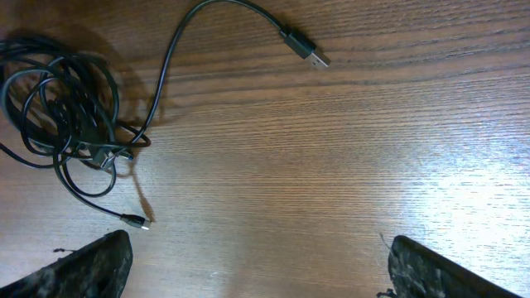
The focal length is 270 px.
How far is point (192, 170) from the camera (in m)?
0.230
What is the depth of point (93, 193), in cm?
27.2
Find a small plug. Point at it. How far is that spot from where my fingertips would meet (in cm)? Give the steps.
Where the fingertips would meet: at (262, 246), depth ≈ 9.5 cm
Small plug: at (299, 42), depth ≈ 16.5 cm
Ahead = object depth - fingertip depth = 16.5 - 9.5 = 7.0 cm
Right of the fingertips ≈ 2.3 cm
Down from the fingertips ≈ -10.0 cm
Straight-line distance = √(ahead² + right² + down²) = √(7.0² + 2.3² + (-10.0)²) = 12.4 cm
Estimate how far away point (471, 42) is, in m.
0.146
